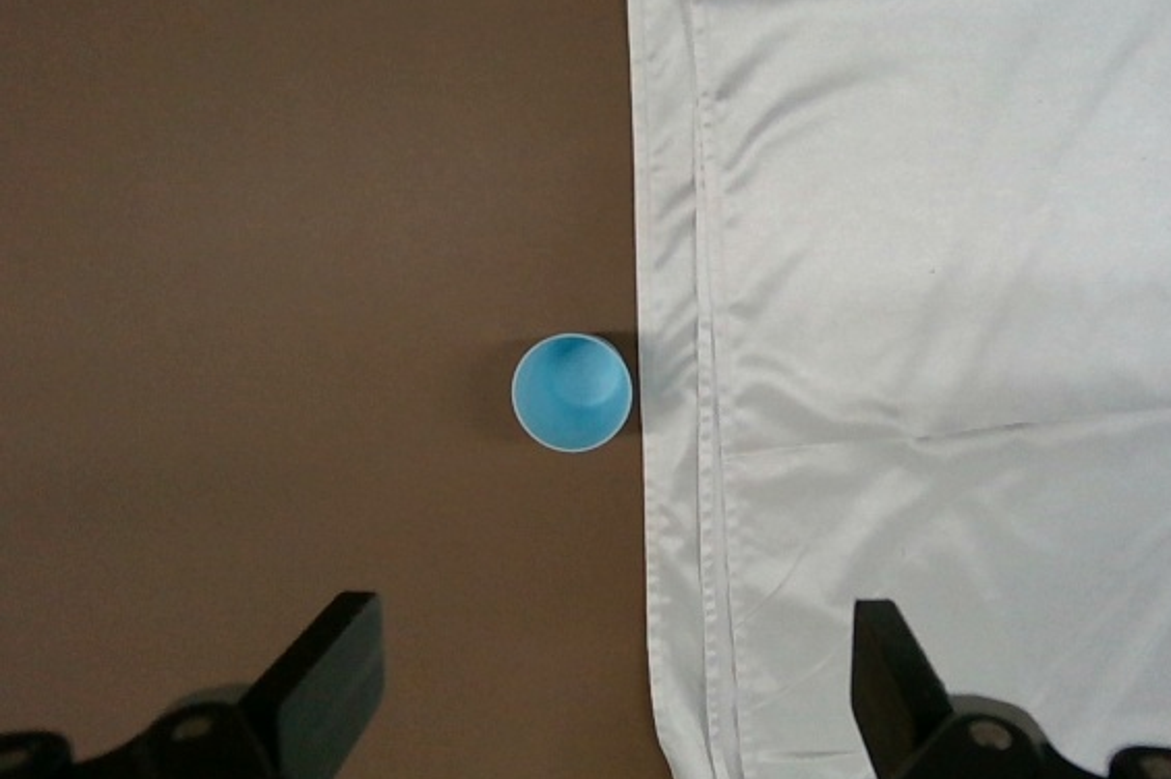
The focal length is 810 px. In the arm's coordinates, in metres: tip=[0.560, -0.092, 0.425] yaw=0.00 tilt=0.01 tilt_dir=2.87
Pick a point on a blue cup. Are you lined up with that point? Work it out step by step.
Blue cup: pixel (573, 380)
Spot straight below the gripper: (660, 366)
Offset right in the picture: about -0.065 m
Offset up in the picture: about -0.009 m
Picture right, in the arm's axes = (cos(yaw), sin(yaw)) = (cos(0.00), sin(0.00)) = (1.000, 0.000)
Picture up, in the arm's axes = (-sin(yaw), cos(yaw)) = (0.000, 1.000)
Move = offset right * picture right + offset up * picture up = -0.065 * (1.000, 0.000) + (-0.009) * (0.000, 1.000) = (-0.065, -0.009) m
New position = tip + move = (0.560, -0.092) + (-0.065, -0.009) = (0.495, -0.101) m
Distance to move = sqrt((-0.065)^2 + (-0.009)^2) = 0.066 m
Lined up (within 0.02 m)? 0.066 >= 0.02, so no
